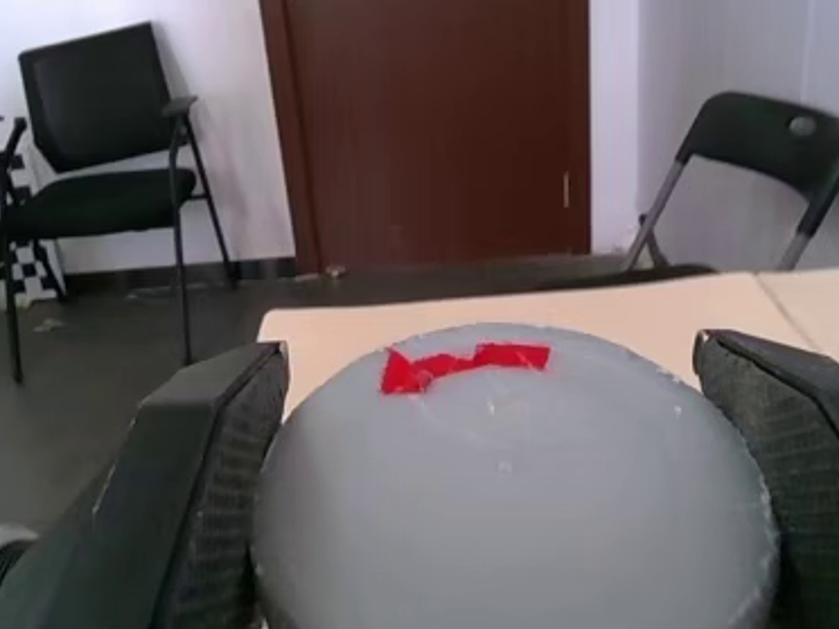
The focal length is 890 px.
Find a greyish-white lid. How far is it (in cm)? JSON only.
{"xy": [517, 562], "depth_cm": 7.5}
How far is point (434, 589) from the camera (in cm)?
7.4
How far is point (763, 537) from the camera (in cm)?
7.8
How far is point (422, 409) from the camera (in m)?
0.091
